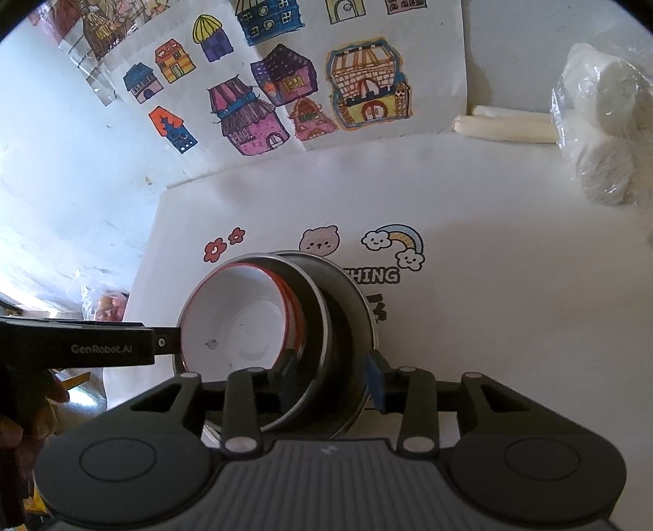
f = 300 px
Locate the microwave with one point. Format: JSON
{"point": null}
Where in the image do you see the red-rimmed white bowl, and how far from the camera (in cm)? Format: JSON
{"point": [241, 319], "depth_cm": 19}
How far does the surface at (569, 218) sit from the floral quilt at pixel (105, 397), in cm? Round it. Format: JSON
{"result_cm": null}
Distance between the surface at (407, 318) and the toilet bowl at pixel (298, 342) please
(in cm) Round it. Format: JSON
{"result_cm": null}
